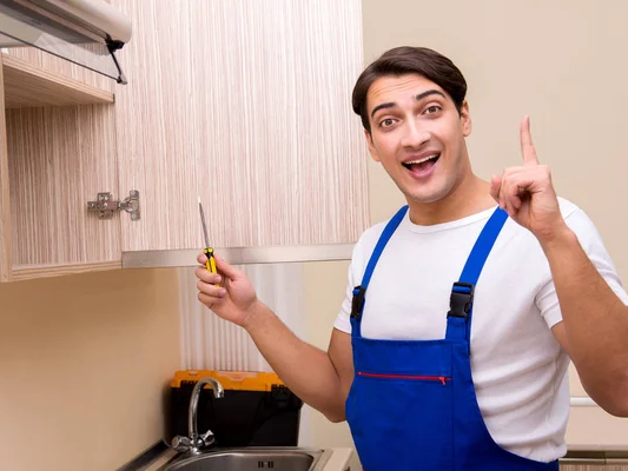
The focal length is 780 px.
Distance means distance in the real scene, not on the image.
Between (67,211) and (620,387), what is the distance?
1.24 metres

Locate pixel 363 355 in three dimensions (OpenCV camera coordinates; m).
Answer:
(0.10, 0.24, 1.54)

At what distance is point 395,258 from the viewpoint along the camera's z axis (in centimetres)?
158

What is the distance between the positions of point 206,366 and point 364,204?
3.95 ft

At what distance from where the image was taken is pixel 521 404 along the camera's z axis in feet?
4.48

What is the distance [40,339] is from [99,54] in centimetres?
89

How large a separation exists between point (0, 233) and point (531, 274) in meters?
0.91

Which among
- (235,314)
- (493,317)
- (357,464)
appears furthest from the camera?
(357,464)

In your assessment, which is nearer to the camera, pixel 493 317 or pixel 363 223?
pixel 493 317

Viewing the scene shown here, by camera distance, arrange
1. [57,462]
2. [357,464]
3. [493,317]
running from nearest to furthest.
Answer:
[493,317] → [57,462] → [357,464]

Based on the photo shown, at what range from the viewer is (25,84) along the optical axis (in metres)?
1.52

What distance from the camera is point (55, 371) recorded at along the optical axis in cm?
197

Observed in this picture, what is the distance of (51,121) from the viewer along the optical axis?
1.80m

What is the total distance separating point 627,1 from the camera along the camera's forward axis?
2585 millimetres

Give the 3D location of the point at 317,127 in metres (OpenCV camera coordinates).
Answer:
(0.01, -0.24, 1.73)

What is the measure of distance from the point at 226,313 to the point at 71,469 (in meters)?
0.74

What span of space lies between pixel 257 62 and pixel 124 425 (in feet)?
3.87

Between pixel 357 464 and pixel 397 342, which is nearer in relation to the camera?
pixel 397 342

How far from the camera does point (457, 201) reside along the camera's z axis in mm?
1512

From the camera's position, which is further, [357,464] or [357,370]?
[357,464]

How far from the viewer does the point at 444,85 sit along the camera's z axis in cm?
149

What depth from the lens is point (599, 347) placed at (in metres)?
1.12

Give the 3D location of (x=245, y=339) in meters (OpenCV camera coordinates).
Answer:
(-0.23, 0.36, 2.67)
